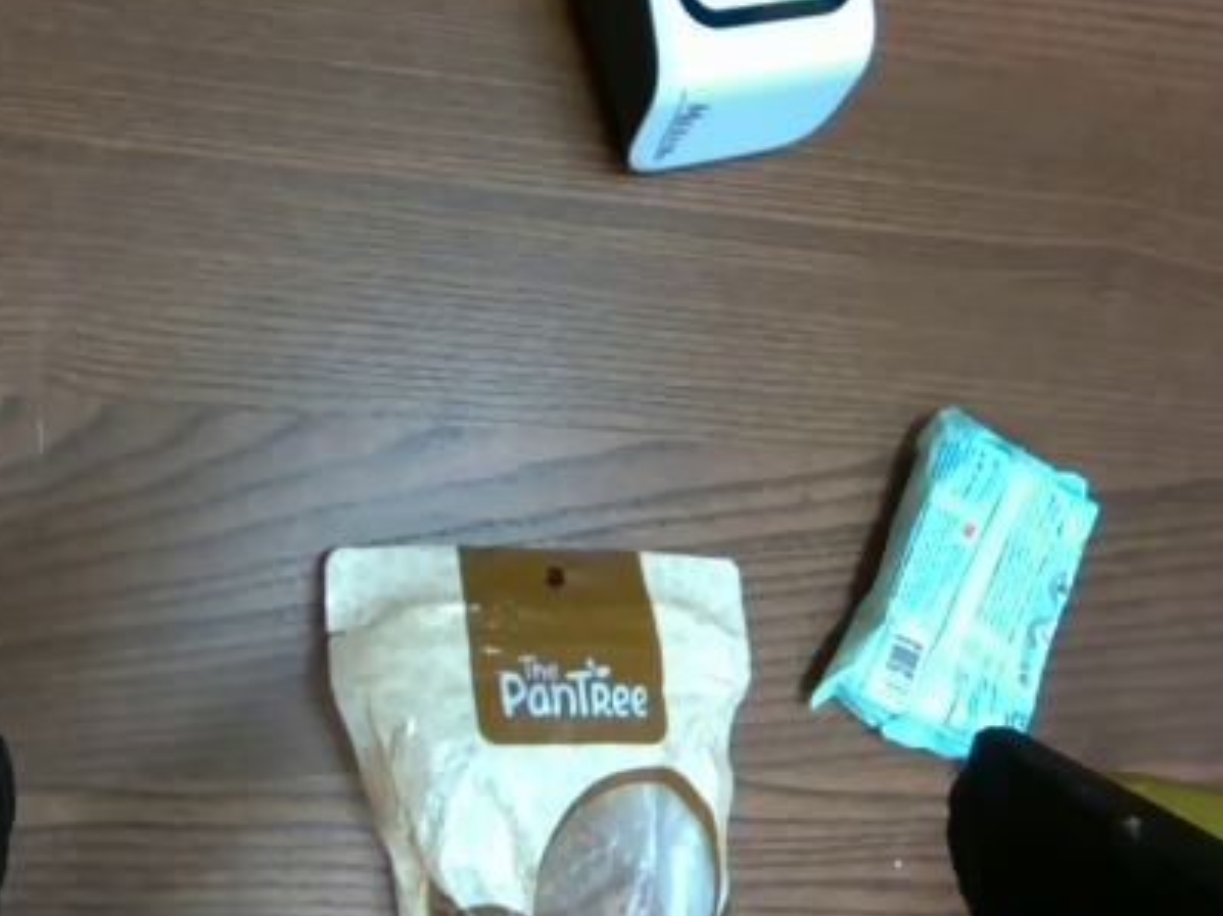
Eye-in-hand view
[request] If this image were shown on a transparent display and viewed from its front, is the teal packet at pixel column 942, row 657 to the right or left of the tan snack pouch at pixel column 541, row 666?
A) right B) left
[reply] A
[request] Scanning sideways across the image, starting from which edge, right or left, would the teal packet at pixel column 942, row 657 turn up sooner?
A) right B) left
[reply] A
